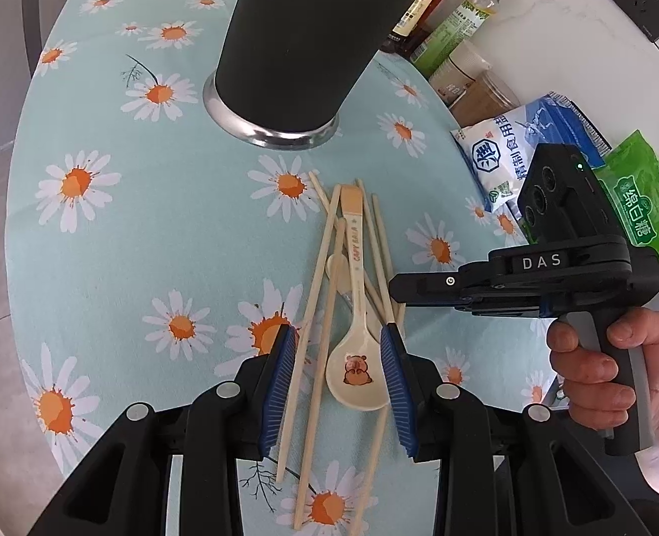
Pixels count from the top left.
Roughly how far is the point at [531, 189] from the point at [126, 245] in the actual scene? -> about 10.6 inches
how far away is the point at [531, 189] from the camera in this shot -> about 7.4 inches
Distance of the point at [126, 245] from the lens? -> about 5.8 inches
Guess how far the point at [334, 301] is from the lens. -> about 7.5 inches
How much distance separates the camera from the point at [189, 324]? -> about 5.9 inches
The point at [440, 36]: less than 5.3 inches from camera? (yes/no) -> no
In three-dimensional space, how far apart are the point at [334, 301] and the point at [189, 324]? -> about 3.4 inches
